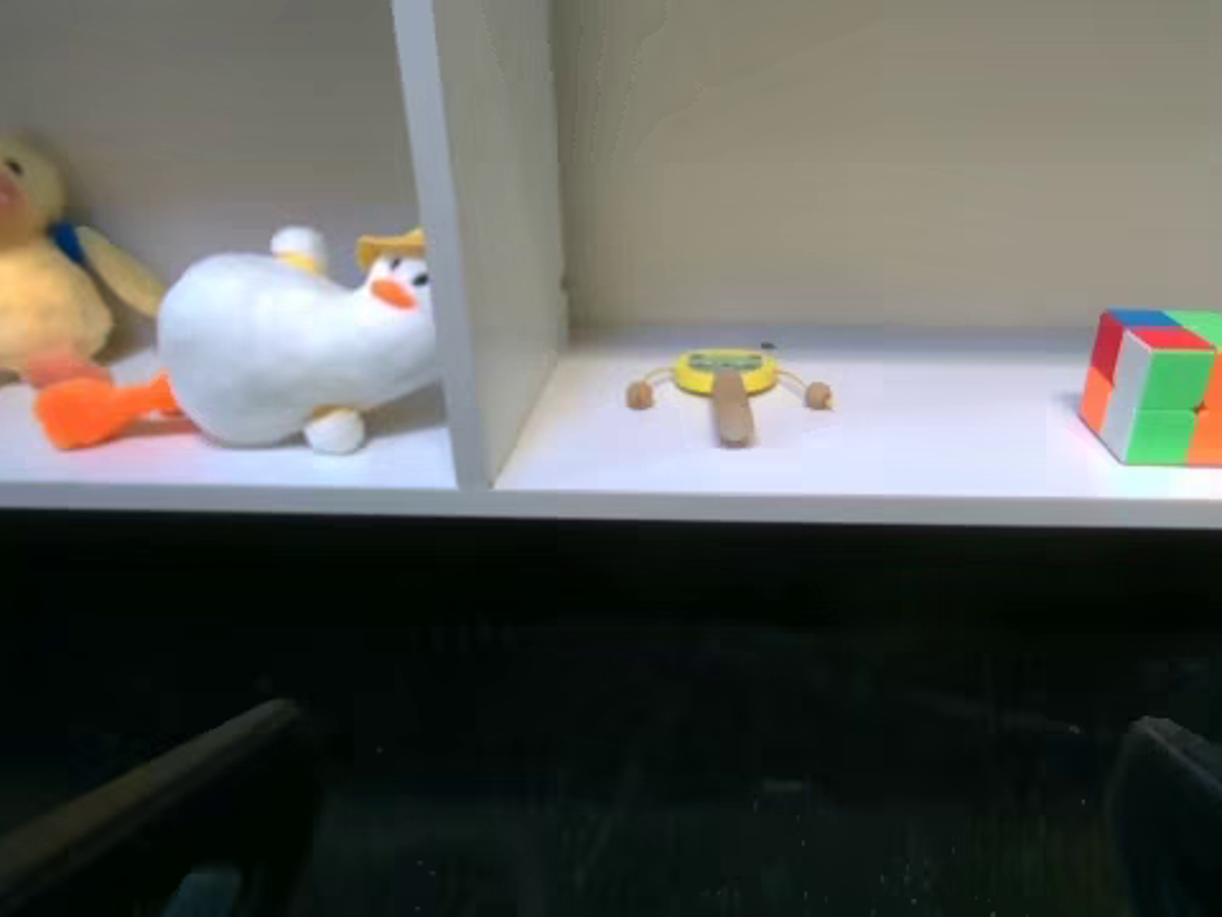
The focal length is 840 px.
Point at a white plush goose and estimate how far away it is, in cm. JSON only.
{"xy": [291, 345], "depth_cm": 31.0}
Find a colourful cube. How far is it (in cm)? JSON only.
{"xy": [1177, 385], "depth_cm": 31.4}
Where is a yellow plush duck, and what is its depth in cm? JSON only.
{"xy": [3, 268], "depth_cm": 37.7}
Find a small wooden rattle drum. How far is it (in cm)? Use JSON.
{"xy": [729, 385], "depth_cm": 38.2}
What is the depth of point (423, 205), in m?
0.268
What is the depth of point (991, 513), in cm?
31.3
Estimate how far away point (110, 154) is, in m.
0.409
